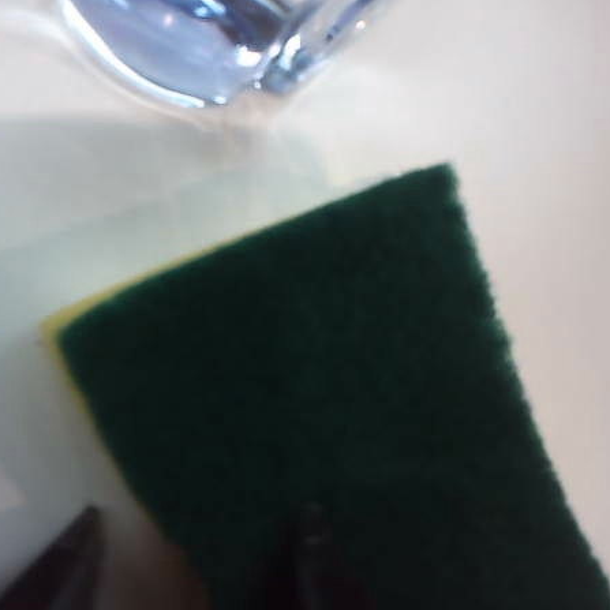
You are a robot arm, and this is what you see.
Q1. Looking at the image, does the sponge @ (341, 405) sit to the right of the end effector?
[A] No
[B] Yes
A1. [B] Yes

Q2. Estimate the vertical offset, in the tool frame, from the end-effector axis to the sponge @ (341, 405). [millimetres]
A2. up by 5 millimetres

